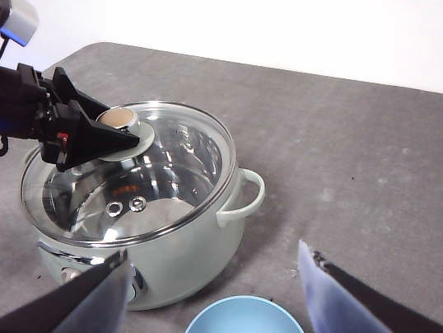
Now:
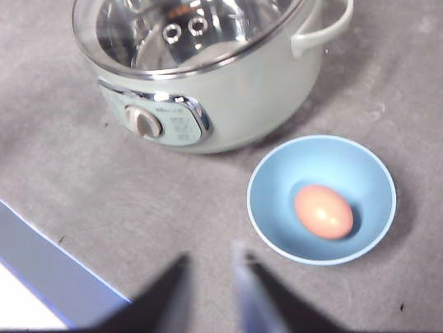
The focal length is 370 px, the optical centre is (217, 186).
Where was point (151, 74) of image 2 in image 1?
[90, 243]
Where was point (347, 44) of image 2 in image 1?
[265, 208]
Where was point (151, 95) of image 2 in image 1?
[89, 259]
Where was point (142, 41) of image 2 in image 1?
[83, 203]
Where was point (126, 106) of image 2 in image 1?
[62, 268]
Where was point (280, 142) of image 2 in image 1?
[210, 296]
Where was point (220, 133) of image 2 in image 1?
[154, 292]
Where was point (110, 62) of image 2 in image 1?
[51, 226]
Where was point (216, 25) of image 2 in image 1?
[154, 186]
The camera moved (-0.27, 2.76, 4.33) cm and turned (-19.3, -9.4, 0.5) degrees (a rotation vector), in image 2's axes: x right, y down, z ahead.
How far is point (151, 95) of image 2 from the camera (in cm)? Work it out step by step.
Same point in image 1: (89, 259)
Lens distortion: small
Corrected for the turn = (89, 259) rotated by (19.3, 9.4, -0.5) degrees = (155, 133)
Parallax in y = 133 − 95 = 38 px
Pixels from centre = 133 − 186 = -53 px
Depth = (focal length × move down − pixels from centre × move ahead) ÷ parallax = (370 × 2.76 − (-53) × 4.33) ÷ 38 = (1021.2 − (-229.49)) ÷ 38 = 1250.69 ÷ 38 = 32.9 cm
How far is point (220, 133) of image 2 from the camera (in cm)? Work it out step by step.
Same point in image 1: (154, 292)
Lens distortion: small
Corrected for the turn = (154, 292) rotated by (19.3, 9.4, -0.5) degrees = (217, 164)
Parallax in y = 164 − 133 = 31 px
Pixels from centre = 164 − 186 = -22 px
Depth = (focal length × move down − pixels from centre × move ahead) ÷ parallax = (370 × 2.76 − (-22) × 4.33) ÷ 31 = (1021.2 − (-95.26)) ÷ 31 = 1116.46 ÷ 31 = 36.0 cm
